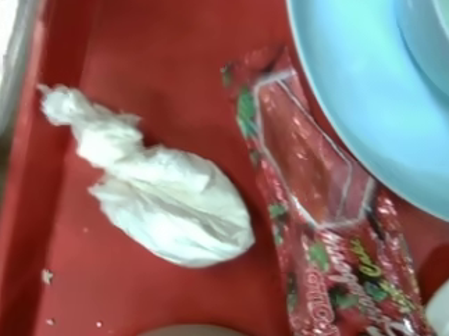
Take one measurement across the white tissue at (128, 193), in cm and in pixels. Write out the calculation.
Actual span ≈ 3.1 cm
Endpoints: (111, 222), (158, 145)
Span in the image = √((158 - 111)² + (222 - 145)²) = 90 px
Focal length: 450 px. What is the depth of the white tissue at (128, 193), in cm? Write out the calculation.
Depth = focal length · actual span / span in the image = 450 · 3.1 / 90 = 15.5 cm
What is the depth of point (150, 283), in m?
0.180
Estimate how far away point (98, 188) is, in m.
0.154
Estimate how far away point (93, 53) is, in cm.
16.3
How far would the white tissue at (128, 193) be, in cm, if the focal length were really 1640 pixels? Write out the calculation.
Depth = focal length · actual span / span in the image = 1640 · 3.1 / 90 = 56.5 cm
